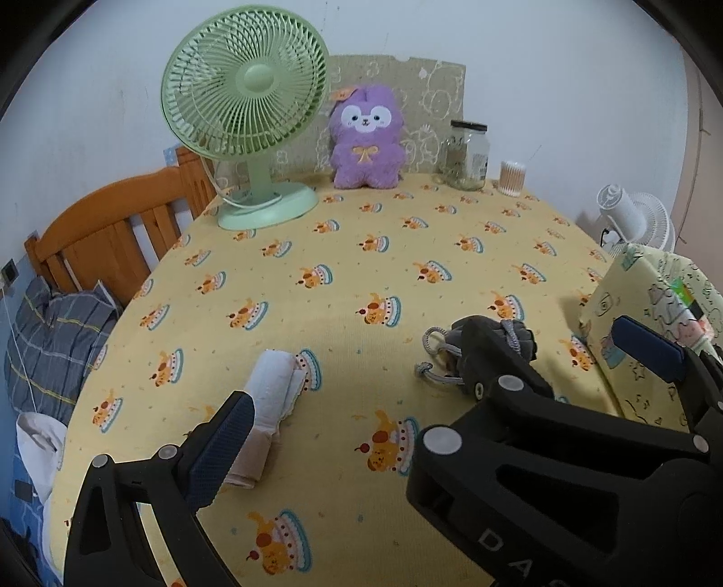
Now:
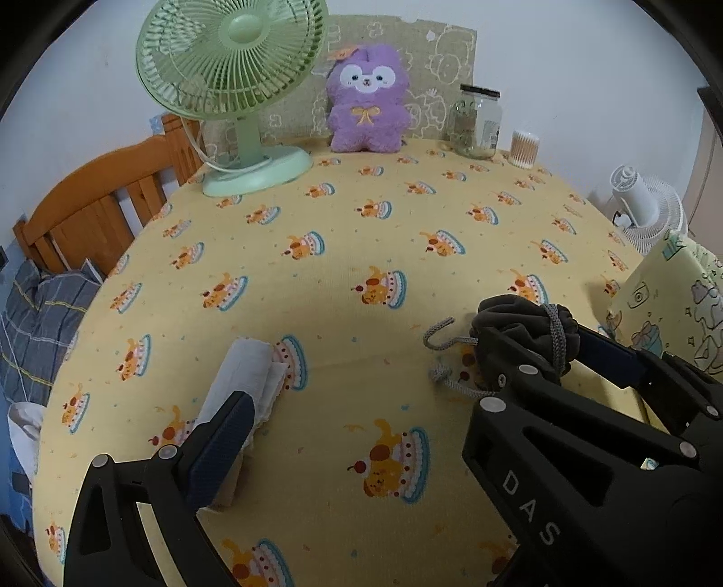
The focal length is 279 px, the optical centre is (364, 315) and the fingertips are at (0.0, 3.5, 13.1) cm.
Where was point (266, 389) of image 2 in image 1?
[289, 389]
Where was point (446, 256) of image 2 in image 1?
[435, 282]
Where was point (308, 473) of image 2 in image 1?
[323, 453]
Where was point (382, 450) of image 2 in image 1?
[382, 434]
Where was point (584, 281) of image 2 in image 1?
[560, 297]
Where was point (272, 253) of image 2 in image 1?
[288, 282]
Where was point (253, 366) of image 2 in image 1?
[280, 371]
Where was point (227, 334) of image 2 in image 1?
[253, 348]
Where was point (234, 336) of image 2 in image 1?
[261, 349]
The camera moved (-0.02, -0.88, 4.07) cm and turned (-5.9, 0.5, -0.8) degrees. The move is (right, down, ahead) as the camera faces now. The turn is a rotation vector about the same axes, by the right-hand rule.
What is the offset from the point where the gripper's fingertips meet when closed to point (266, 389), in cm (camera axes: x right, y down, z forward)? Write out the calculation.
Same point in image 1: (289, 389)
Lens distortion: small
With the camera's turn undone = (289, 389) rotated by (5.9, -0.5, 0.8) degrees = (287, 358)
Shift in y = 358 - 389 = -31 px
Pixels from centre = 358 - 315 = 43 px
Depth = (focal length * move down - pixels from centre * move ahead) / shift = (279 * (-0.88) - 43 * 4.07) / (-31) = (-245.52 - 175.01) / (-31) = -420.53 / (-31) = 13.6 cm
Right of the camera ≈ -5.1 cm
Down from the camera ≈ 3.9 cm
From the fingertips = (right, down, depth) - fingertips = (-5.1, 3.9, 13.6) - (0.0, 3.5, 13.1) = (-5.1, 0.4, 0.5) cm
Between the fingers? no
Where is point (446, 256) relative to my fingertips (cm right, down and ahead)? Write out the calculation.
Same point in image 1: (435, 282)
Lens distortion: too large to triangulate
Depth by eye ≈ 21.4 cm
Right of the camera ≈ 6.5 cm
Down from the camera ≈ -4.8 cm
From the fingertips = (right, down, depth) - fingertips = (6.5, -4.8, 21.4) - (0.0, 3.5, 13.1) = (6.5, -8.3, 8.3) cm
Between the fingers? no
